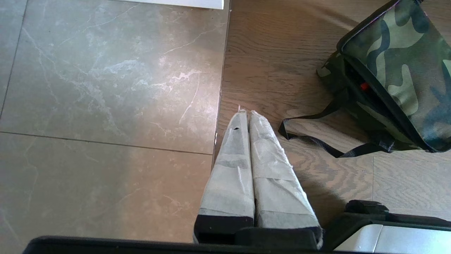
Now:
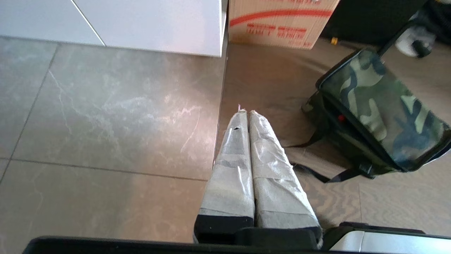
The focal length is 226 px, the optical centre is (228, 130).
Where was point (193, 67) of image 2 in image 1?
[191, 23]
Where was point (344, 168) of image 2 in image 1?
[360, 142]
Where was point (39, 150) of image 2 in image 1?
[27, 122]
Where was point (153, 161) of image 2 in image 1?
[150, 133]
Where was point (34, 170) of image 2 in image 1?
[24, 143]
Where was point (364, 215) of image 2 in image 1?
[375, 190]
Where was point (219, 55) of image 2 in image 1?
[220, 6]
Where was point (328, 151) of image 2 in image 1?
[343, 121]
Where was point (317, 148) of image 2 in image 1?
[331, 119]
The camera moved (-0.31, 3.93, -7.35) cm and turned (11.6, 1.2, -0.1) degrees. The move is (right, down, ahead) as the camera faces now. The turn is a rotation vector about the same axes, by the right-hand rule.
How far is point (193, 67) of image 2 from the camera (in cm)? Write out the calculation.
Same point in image 1: (191, 23)
Lens distortion: small
With the camera's turn undone = (191, 23) rotated by (-11.6, -1.2, 0.1) degrees = (189, 74)
Disparity in y = 74 - 67 = 7 px, too small to triangulate
Depth by eye ~ 78.4 cm
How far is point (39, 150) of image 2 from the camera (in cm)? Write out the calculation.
Same point in image 1: (27, 122)
Lens distortion: too large to triangulate
Depth by eye ~ 67.6 cm
